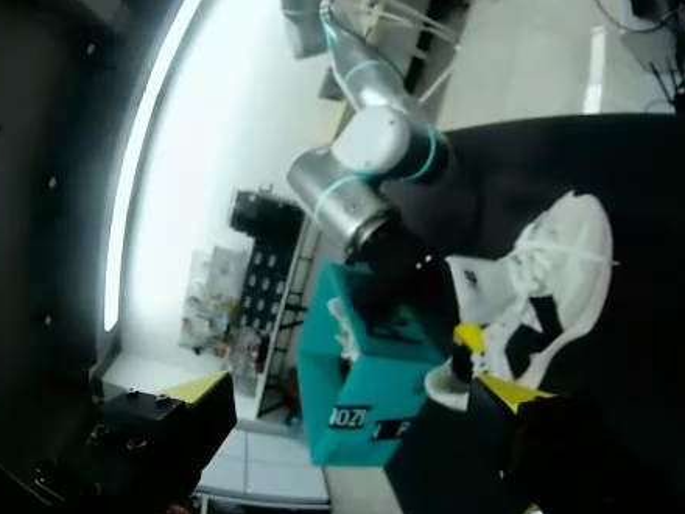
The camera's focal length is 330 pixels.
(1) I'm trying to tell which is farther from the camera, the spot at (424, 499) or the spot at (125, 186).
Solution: The spot at (125, 186).
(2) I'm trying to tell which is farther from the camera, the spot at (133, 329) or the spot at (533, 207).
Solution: The spot at (133, 329).
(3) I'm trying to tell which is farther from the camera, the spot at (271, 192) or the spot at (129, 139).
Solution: The spot at (271, 192).
